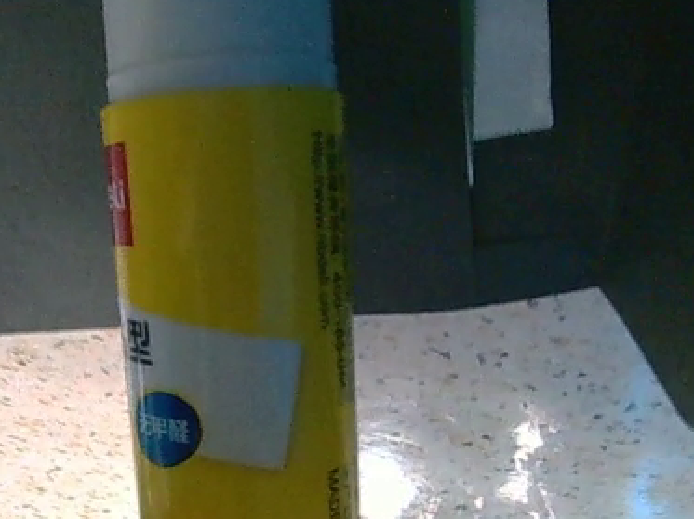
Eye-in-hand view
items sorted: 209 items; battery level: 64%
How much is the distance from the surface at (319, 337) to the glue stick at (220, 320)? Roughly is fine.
1 cm

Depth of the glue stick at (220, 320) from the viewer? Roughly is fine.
7 cm

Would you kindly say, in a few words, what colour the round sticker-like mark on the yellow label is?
Blue with white characters

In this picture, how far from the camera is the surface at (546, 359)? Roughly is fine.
15 cm

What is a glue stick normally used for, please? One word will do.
Gluing

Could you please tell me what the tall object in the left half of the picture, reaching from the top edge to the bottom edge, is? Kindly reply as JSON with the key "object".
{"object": "glue stick"}

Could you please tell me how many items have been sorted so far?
209 items sorted

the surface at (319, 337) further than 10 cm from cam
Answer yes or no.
no

